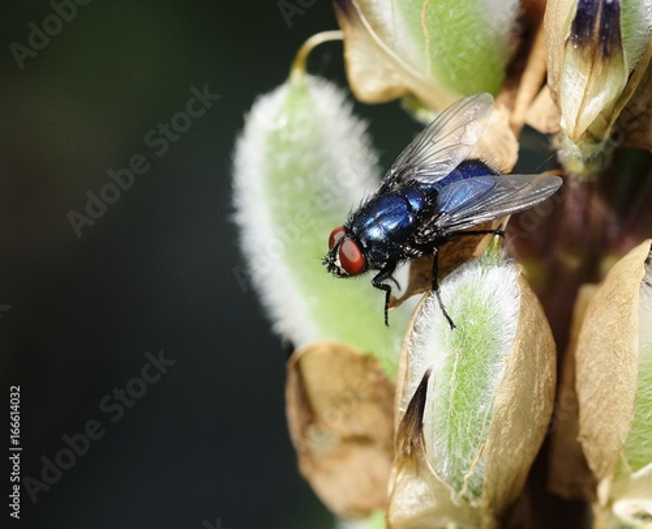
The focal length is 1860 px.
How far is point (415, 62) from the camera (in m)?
0.095
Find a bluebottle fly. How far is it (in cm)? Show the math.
Position in the image: (430, 199)
Edge pixels: (331, 272), (490, 107)
Size in the image = sqrt((490 - 331)^2 + (272 - 107)^2) = 229 px
Real size: about 1.2 cm
Depth = focal length * real size / size in the image = 1860 * 1.2 / 229 = 9.7 cm
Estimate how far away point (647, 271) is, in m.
0.085
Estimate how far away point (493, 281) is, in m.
0.086
